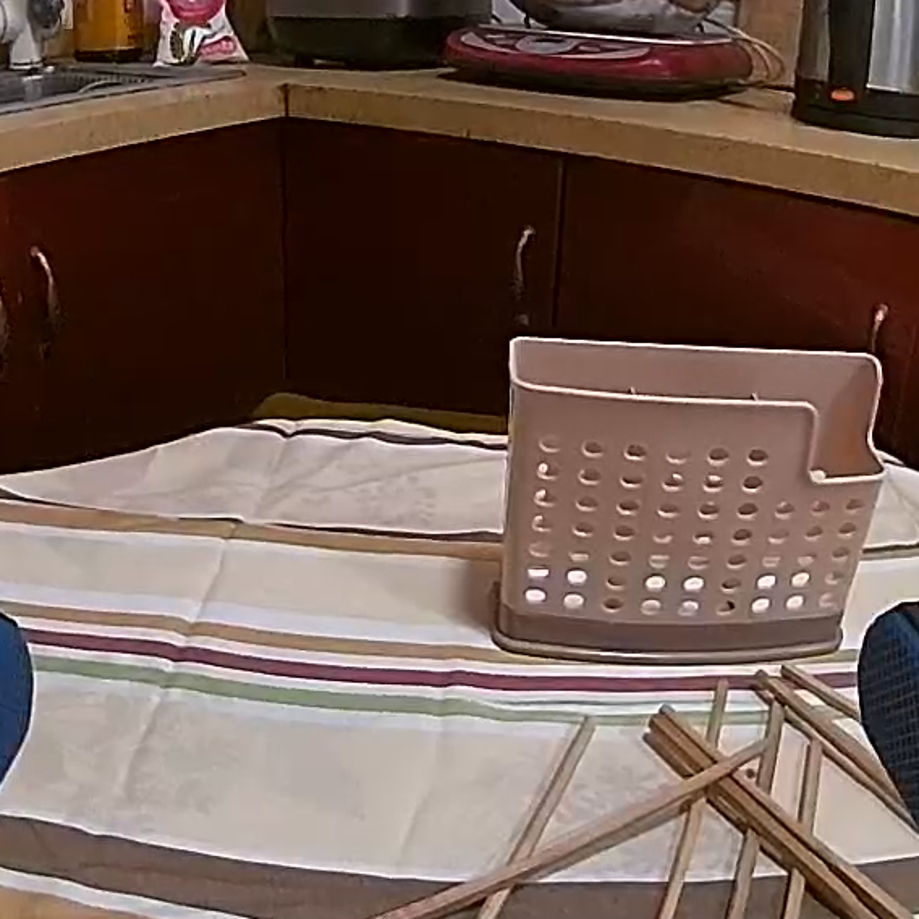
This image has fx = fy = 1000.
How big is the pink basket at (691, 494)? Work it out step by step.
True size ≈ 15.6 cm
Edges: (682, 656), (696, 346)
Size in pixels = √((696 − 682)² + (656 − 346)²) = 310 px
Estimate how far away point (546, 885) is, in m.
0.345
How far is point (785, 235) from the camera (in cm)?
84.7
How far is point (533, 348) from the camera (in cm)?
47.7
